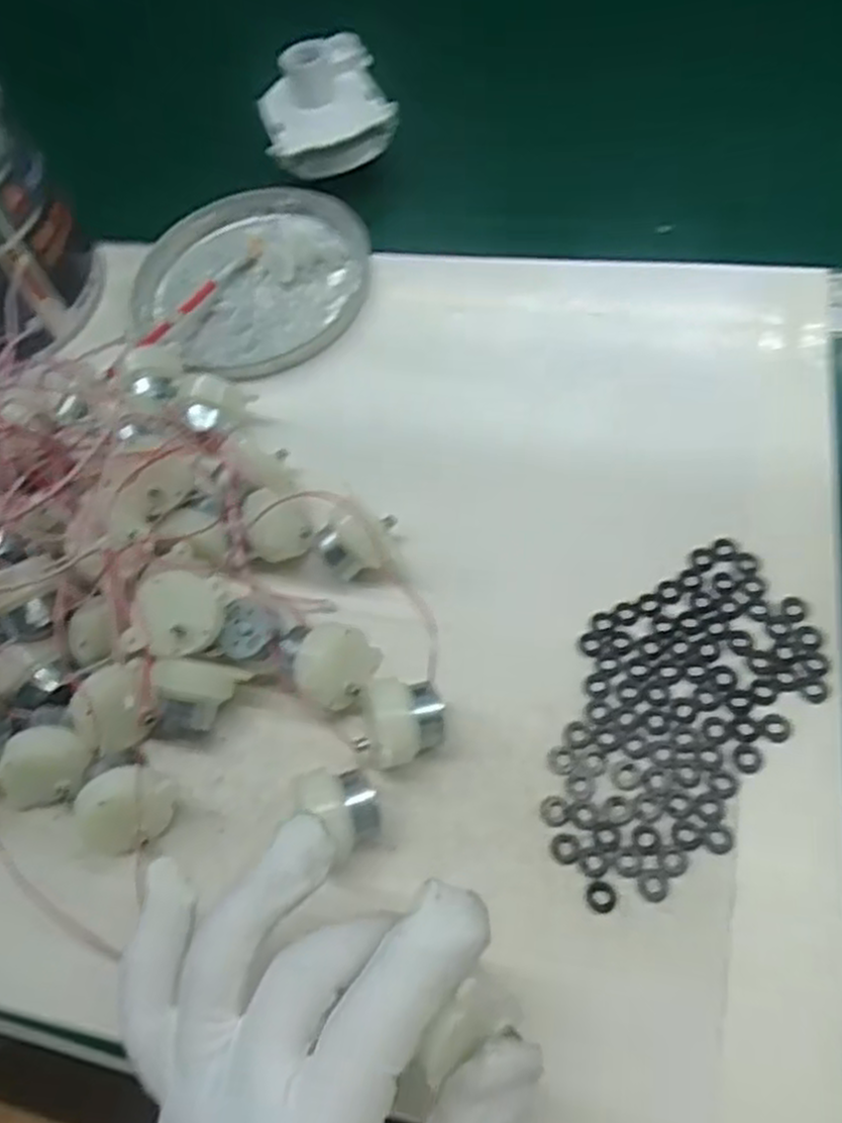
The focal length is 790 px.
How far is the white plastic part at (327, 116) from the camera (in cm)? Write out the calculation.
Endpoints: (329, 36), (329, 178)
True size ~ 8.5 cm
Size in pixels = 178 - 36 = 142 px
Distance from the camera = focal length * true size / size in pixels = 790 * 8.5 / 142 = 47.3 cm
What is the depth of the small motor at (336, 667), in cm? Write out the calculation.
Endpoints: (280, 657), (381, 657)
True size ~ 3.9 cm
Size in pixels = 381 - 280 = 101 px
Distance from the camera = focal length * true size / size in pixels = 790 * 3.9 / 101 = 30.5 cm
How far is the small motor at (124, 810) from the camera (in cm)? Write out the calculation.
Endpoints: (72, 810), (176, 810)
True size ~ 3.8 cm
Size in pixels = 176 - 72 = 104 px
Distance from the camera = focal length * true size / size in pixels = 790 * 3.8 / 104 = 28.9 cm
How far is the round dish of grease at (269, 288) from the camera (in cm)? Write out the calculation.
Endpoints: (133, 283), (370, 283)
True size ~ 13.0 cm
Size in pixels = 370 - 133 = 237 px
Distance from the camera = focal length * true size / size in pixels = 790 * 13.0 / 237 = 43.3 cm
